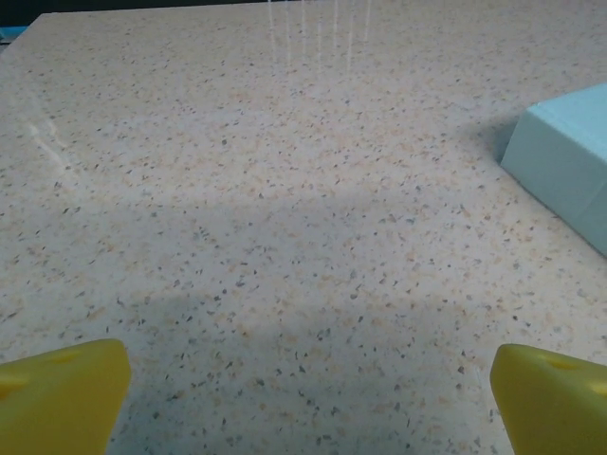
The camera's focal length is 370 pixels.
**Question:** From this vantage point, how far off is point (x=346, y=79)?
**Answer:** around 29.2cm

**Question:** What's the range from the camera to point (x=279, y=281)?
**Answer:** around 17.5cm

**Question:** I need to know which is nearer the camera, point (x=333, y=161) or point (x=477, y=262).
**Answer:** point (x=477, y=262)

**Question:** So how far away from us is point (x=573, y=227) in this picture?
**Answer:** around 18.9cm

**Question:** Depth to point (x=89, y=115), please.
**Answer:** around 27.1cm

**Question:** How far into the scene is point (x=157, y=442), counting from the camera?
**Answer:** around 13.3cm

